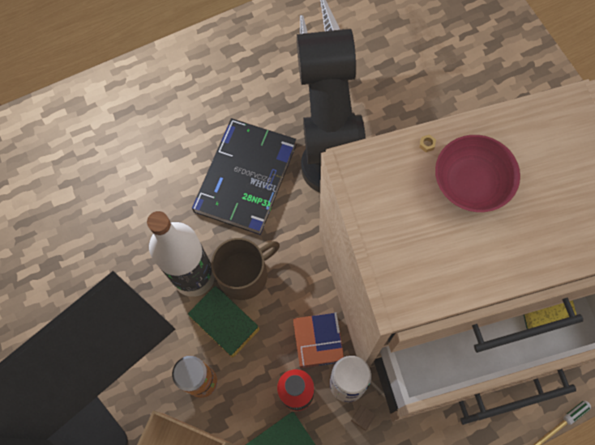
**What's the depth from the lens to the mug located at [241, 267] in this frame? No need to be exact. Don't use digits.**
One thousand two hundred eighteen millimetres.

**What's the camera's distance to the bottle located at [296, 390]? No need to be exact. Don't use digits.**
One thousand six millimetres.

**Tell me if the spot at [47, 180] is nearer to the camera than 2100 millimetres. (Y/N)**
Y.

